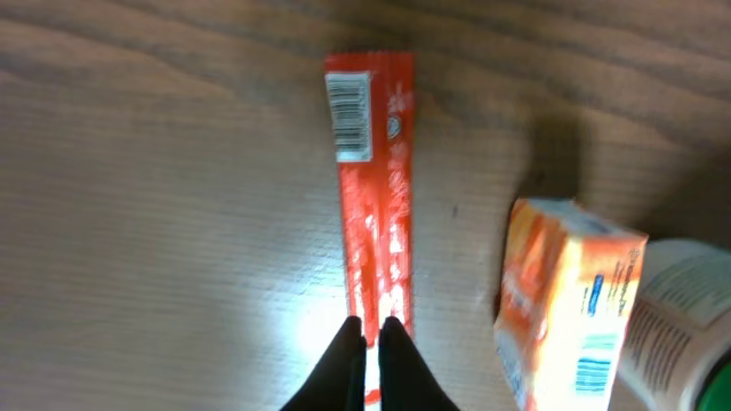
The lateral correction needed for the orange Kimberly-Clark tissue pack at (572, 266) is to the right.
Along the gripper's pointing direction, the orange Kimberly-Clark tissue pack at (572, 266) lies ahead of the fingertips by 2cm.
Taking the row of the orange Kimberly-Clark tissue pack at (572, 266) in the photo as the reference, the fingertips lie below it.
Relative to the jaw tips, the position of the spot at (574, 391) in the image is lower.
